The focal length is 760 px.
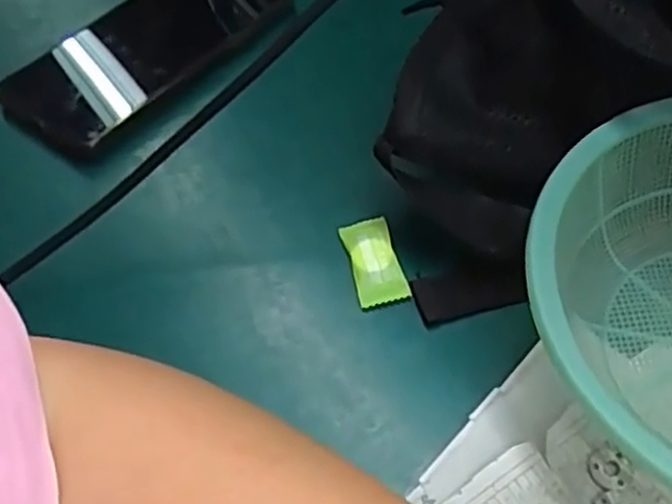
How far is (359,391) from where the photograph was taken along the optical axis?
0.33 metres

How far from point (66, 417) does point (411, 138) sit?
181 mm

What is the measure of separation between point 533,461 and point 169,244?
0.21 metres

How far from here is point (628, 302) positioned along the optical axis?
1.112 feet

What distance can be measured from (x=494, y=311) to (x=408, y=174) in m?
0.07

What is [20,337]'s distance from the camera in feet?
0.79

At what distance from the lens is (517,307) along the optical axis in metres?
0.34

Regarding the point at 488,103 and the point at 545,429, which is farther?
the point at 488,103

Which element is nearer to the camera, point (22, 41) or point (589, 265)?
point (589, 265)

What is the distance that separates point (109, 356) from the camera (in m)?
0.28

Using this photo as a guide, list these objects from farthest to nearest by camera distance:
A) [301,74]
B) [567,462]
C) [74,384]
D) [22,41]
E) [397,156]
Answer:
[22,41] → [301,74] → [397,156] → [567,462] → [74,384]

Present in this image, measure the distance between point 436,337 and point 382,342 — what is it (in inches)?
0.95

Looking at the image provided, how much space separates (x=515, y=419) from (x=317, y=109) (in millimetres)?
188

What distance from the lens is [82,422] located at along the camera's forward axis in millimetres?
244

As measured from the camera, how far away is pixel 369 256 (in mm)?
359

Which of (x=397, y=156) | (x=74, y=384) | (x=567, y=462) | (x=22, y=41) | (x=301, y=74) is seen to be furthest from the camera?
(x=22, y=41)

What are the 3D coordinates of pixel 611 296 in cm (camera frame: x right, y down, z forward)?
(12.6, 2.1, 34.0)

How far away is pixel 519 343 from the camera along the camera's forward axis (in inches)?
12.80

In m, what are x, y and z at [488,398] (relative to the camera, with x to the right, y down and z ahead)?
(0.063, 0.061, 0.311)

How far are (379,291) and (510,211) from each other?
0.07 meters

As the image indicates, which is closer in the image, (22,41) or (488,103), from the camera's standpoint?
(488,103)

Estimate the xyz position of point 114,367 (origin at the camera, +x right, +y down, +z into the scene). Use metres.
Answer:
(-0.078, 0.040, 0.270)

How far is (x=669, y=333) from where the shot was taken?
1.081 ft
